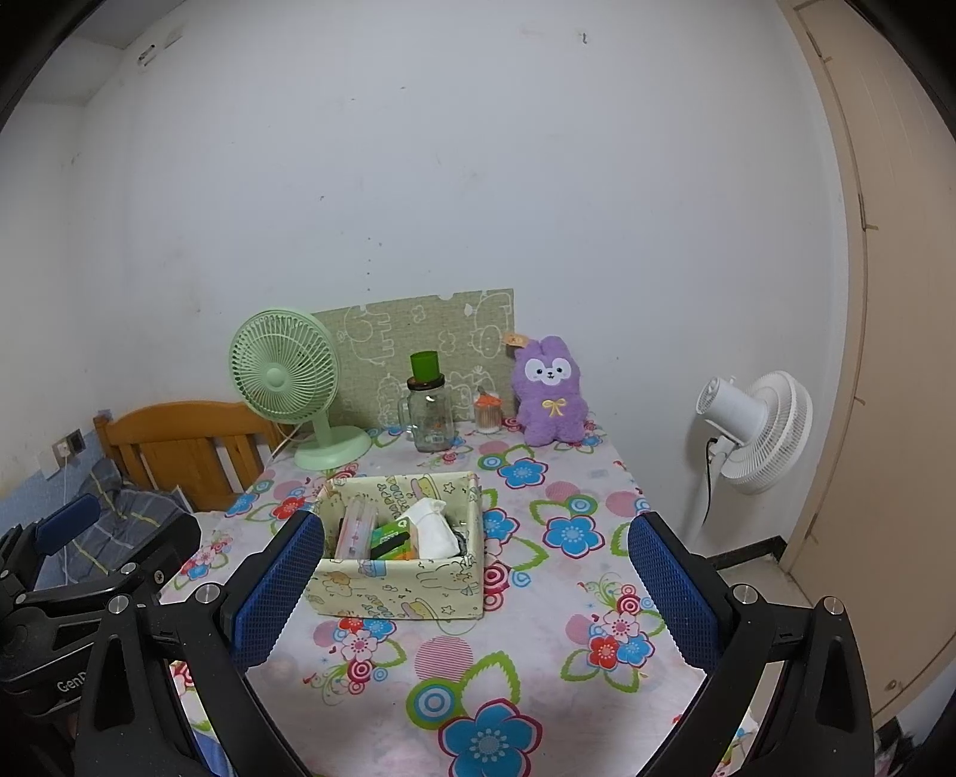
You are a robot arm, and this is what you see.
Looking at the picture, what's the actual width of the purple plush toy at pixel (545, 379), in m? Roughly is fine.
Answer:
0.13 meters.
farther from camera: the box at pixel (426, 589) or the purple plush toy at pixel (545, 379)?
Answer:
The purple plush toy.
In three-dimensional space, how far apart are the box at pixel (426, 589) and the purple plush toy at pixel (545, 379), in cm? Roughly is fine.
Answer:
48 centimeters.
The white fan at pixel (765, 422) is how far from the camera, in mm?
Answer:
612 millimeters.
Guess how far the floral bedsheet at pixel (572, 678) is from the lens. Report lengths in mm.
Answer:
267 millimeters.
